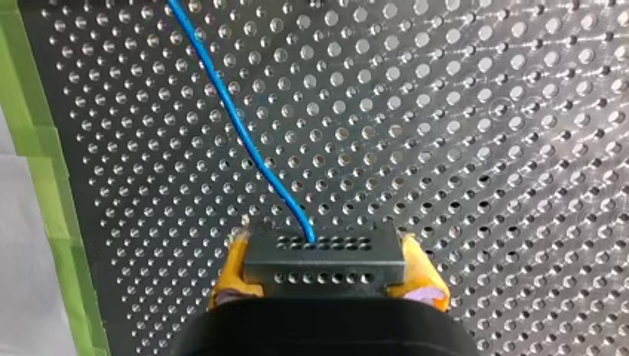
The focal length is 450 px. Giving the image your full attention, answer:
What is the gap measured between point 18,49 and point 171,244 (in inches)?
8.11

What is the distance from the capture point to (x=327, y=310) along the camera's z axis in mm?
84

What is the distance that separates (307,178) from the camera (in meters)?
0.352

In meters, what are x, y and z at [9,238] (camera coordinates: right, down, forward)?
(-0.311, 0.048, 0.453)

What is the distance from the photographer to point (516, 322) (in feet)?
1.155

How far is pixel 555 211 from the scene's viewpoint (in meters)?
0.317

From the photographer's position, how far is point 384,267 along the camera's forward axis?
11.2 cm

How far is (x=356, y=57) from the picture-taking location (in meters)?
0.313

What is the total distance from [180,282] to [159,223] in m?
0.060

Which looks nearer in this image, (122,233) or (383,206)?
(383,206)

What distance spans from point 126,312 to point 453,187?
0.335 m

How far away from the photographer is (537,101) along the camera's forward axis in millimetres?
296

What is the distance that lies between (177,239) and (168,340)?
11.5cm

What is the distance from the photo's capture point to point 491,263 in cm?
34.1

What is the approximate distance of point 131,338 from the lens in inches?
17.96

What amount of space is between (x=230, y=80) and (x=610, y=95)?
0.259m

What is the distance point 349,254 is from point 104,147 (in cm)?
33.6

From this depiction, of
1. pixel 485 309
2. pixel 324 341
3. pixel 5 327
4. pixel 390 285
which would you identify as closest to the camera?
pixel 324 341

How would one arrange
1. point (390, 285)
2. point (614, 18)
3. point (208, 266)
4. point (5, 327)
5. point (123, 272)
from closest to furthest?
point (390, 285), point (614, 18), point (208, 266), point (123, 272), point (5, 327)

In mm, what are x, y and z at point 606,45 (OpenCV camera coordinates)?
(179, -90, 276)

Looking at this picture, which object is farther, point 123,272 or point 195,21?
point 123,272

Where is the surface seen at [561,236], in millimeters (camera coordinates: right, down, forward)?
(176, 33, 322)

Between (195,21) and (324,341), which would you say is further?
(195,21)
